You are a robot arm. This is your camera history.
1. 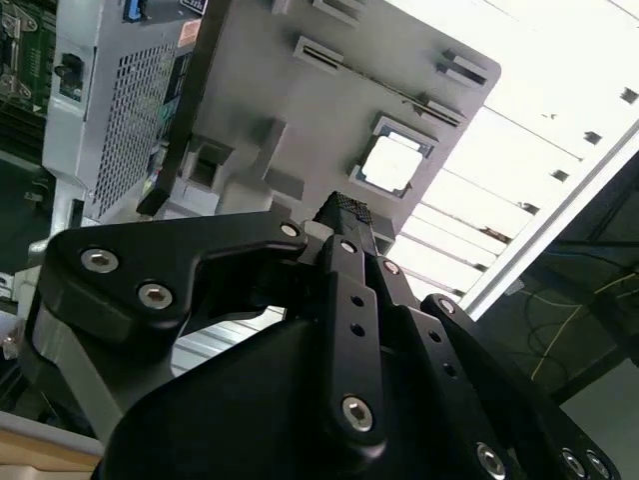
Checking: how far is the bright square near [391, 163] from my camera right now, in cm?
about 34.5 centimeters
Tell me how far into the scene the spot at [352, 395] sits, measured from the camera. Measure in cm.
about 6.7 centimeters
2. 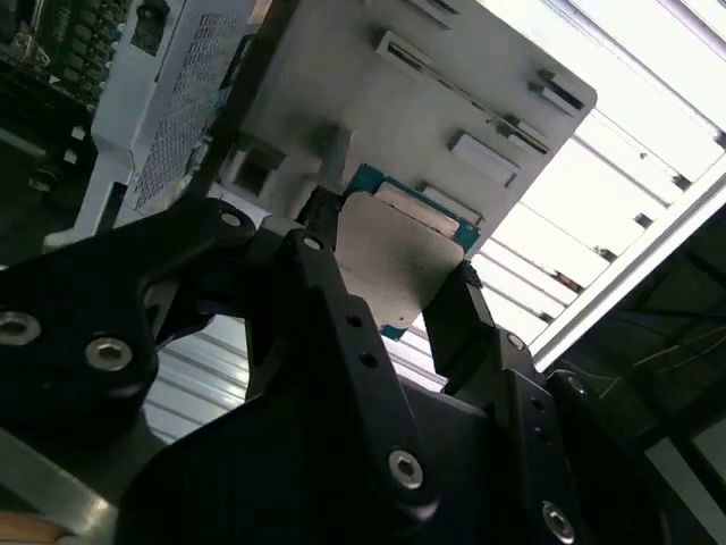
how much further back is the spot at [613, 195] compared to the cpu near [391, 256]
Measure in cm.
about 22.2 centimeters
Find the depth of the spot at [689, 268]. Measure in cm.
about 126.7 centimeters
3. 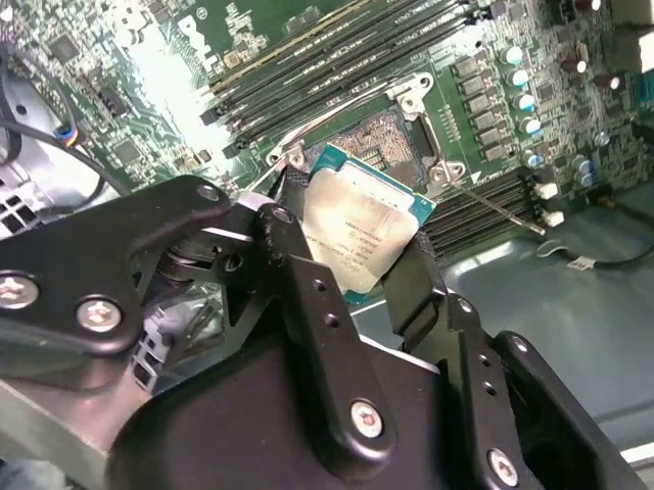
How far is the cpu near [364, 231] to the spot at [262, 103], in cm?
about 11.8 centimeters
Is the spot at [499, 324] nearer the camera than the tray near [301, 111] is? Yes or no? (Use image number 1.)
no
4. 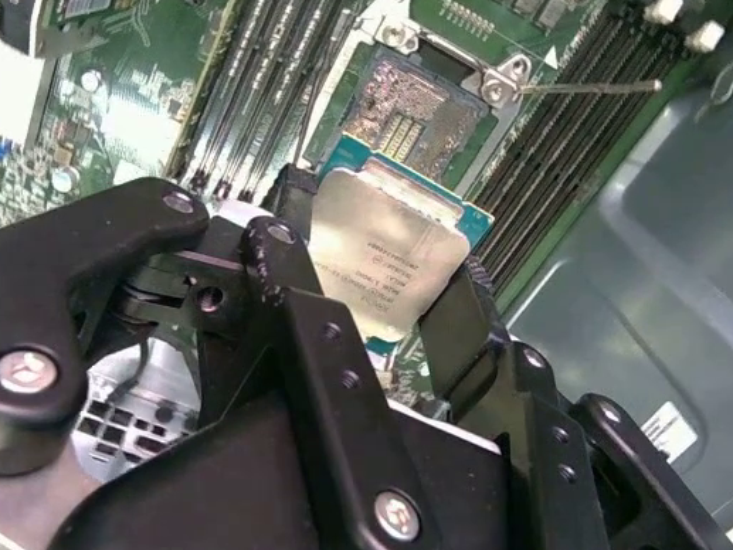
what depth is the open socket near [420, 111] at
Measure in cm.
about 23.0 centimeters
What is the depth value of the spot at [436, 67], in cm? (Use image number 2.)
about 31.8 centimeters
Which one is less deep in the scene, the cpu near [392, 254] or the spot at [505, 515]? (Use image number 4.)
the spot at [505, 515]
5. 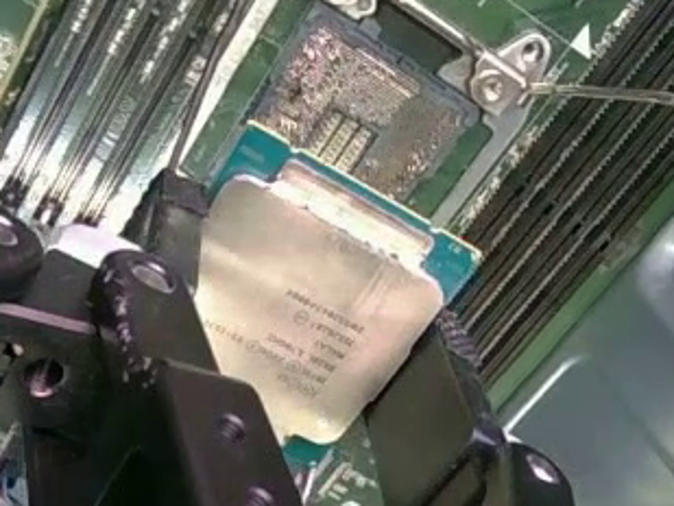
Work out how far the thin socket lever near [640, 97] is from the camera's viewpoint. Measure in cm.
about 23.4 centimeters
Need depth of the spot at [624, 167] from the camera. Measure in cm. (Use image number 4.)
about 24.9 centimeters
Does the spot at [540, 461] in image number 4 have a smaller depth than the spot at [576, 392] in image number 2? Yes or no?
yes
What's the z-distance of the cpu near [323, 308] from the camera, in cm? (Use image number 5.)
about 14.8 centimeters
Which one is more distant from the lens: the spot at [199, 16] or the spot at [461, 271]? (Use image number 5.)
the spot at [199, 16]
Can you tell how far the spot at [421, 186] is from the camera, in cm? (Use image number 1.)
about 37.1 centimeters
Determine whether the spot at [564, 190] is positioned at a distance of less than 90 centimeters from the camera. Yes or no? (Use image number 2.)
yes
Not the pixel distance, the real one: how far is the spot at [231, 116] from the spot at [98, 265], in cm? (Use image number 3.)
about 17.0 centimeters
